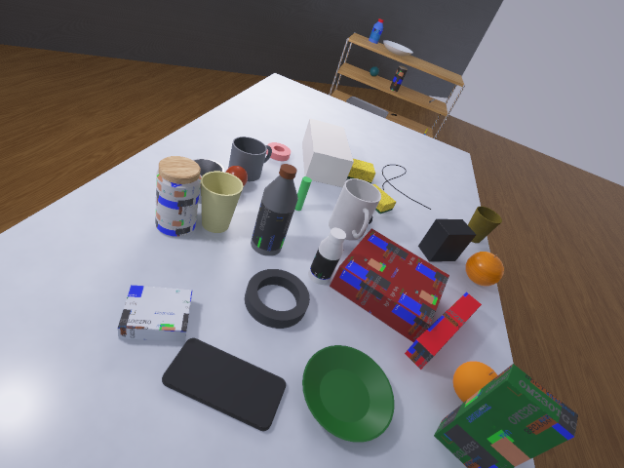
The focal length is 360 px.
**Question:** distance from the mug at (249, 160) to the cup at (483, 223)?
**Answer:** It comes to 63.0cm.

**Question:** Work out how much farther the mug at (249, 160) lies from the camera than the plate at (348, 393) does.
**Answer:** That's about 30.6cm.

**Question:** Guess how far the box at (155, 314) is from the lens.
**Answer:** The camera is 52.0cm from the box at (155, 314).

